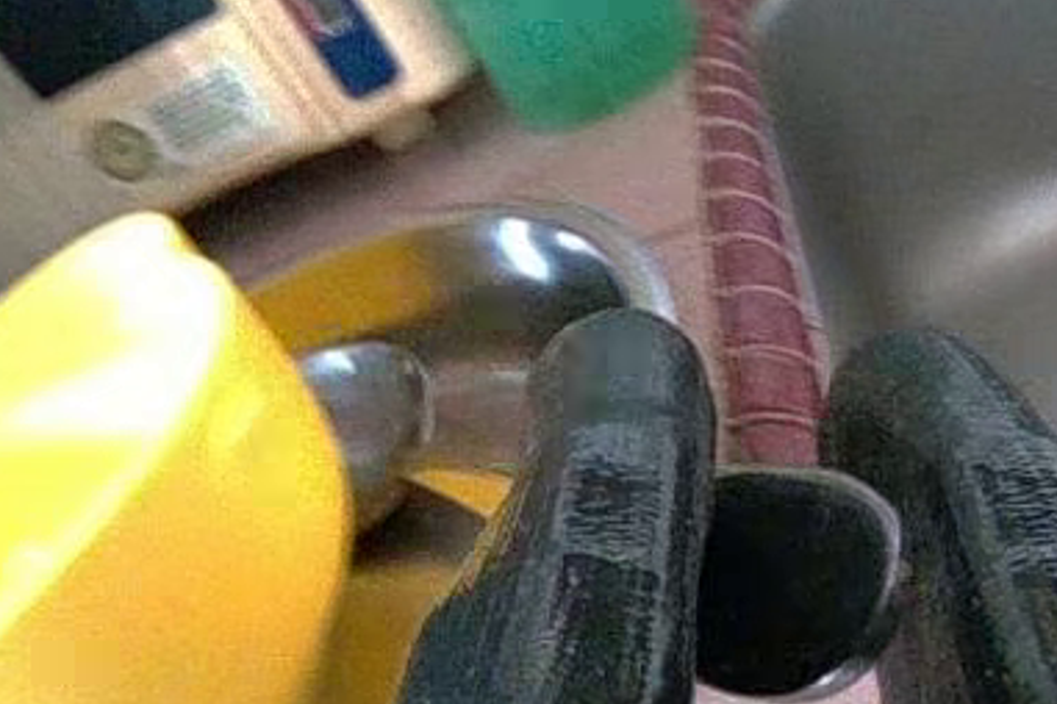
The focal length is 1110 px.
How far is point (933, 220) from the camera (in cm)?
39.6
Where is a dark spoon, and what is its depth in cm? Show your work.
Position in the image: (797, 583)
Edges: (797, 701), (806, 468)
Span in the image = sqrt((806 - 797)**2 + (701 - 468)**2) = 233 px
Actual span ~ 1.8 cm
Depth = focal length * actual span / span in the image = 1110 * 1.8 / 233 = 8.6 cm
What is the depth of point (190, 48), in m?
0.29
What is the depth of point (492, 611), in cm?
6.4
